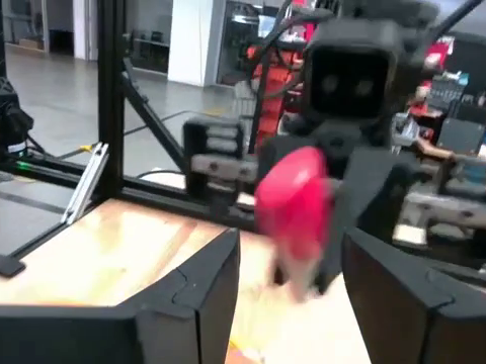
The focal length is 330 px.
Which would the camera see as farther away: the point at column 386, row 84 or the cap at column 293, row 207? The point at column 386, row 84
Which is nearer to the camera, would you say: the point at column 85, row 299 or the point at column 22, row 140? The point at column 85, row 299
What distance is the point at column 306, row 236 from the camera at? 9.3 cm
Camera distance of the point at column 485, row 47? 350.5 cm
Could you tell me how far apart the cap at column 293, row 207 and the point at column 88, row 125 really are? 374.7 cm
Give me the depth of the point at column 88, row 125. 342.1 cm
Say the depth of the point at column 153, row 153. 312.9 cm
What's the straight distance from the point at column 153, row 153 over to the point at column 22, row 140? 248.9 cm
